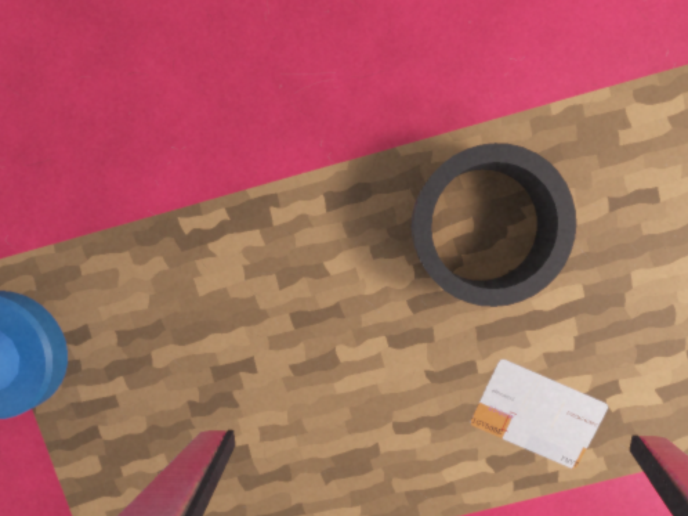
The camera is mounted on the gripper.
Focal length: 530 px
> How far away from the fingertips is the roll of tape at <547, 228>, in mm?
236 mm
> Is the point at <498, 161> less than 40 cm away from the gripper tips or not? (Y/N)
Y
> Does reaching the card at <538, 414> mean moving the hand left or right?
right
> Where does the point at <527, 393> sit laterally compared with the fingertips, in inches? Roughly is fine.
3 in right
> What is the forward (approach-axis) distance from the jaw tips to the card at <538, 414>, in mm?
215 mm
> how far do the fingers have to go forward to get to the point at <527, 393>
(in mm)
219 mm
